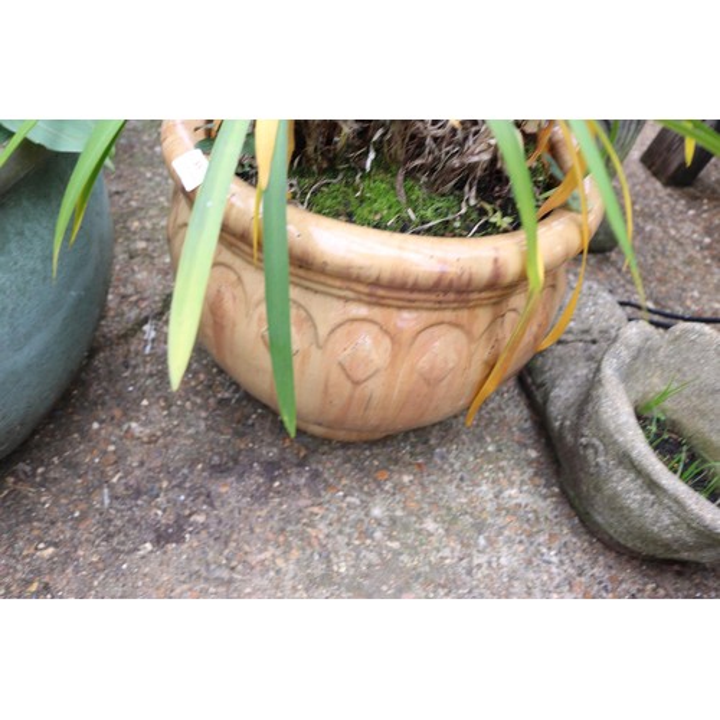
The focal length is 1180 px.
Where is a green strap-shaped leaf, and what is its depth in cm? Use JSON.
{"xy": [280, 281], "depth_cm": 101.1}
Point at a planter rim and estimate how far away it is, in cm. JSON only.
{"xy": [386, 245], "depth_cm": 111.4}
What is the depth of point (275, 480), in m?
1.404
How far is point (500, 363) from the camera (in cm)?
122.8
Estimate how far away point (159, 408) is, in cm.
145.9
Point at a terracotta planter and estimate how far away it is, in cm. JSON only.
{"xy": [370, 310], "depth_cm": 116.3}
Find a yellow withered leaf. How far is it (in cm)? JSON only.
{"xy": [583, 238], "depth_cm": 116.2}
